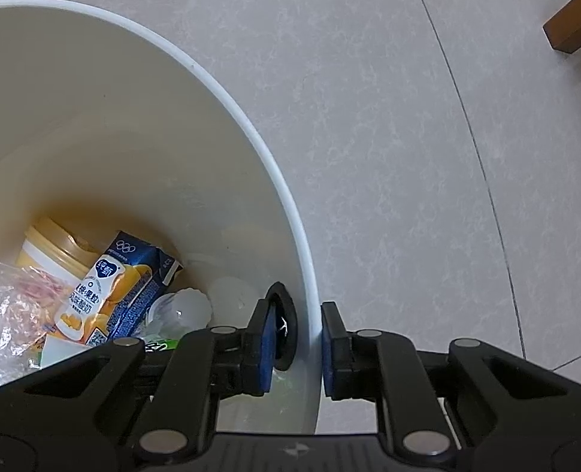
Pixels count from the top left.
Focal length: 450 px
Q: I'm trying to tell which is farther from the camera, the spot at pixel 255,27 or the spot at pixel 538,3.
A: I'd go with the spot at pixel 538,3.
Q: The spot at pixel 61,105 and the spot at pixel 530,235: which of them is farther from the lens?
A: Farther: the spot at pixel 530,235
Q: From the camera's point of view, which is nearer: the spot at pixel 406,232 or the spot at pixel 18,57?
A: The spot at pixel 18,57 is closer.
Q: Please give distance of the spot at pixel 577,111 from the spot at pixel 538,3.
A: They're about 20.7 centimetres apart.
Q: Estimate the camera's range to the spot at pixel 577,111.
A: The spot at pixel 577,111 sits about 54.1 centimetres away.
